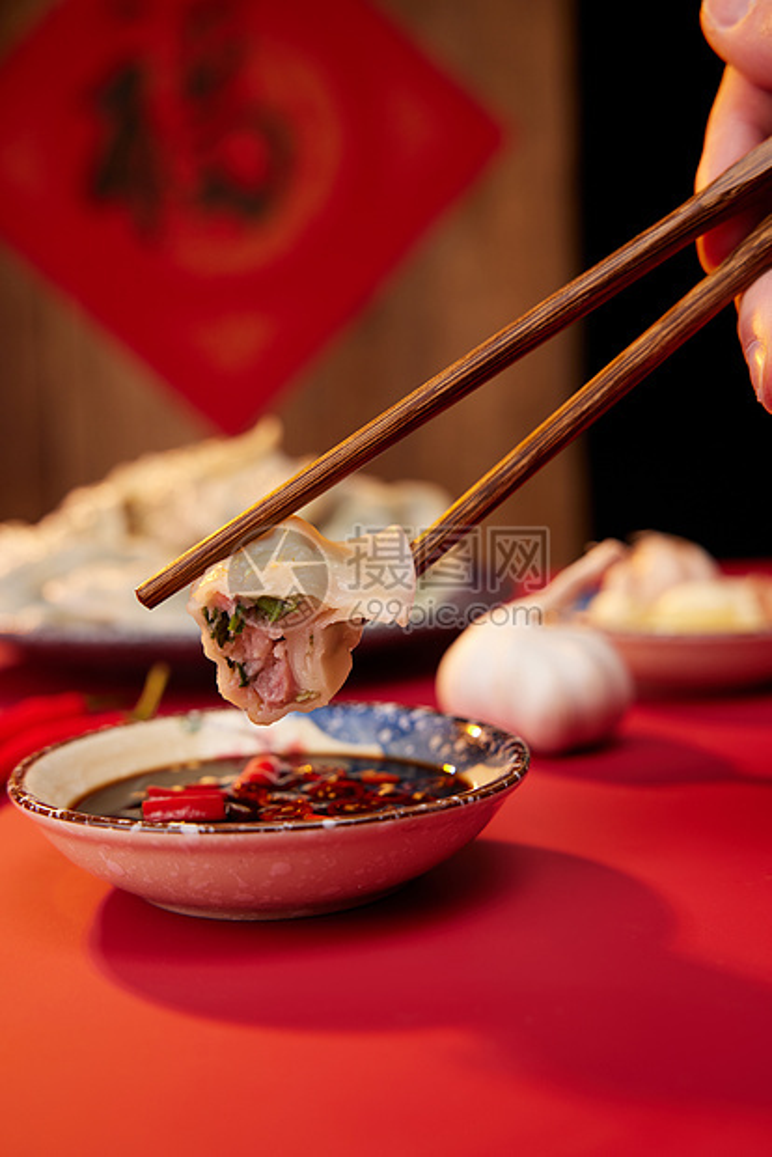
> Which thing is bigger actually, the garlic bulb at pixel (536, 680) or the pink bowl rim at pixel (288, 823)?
the pink bowl rim
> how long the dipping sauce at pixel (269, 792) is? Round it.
3 in
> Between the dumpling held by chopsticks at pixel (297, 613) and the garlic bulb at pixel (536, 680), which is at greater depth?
the garlic bulb
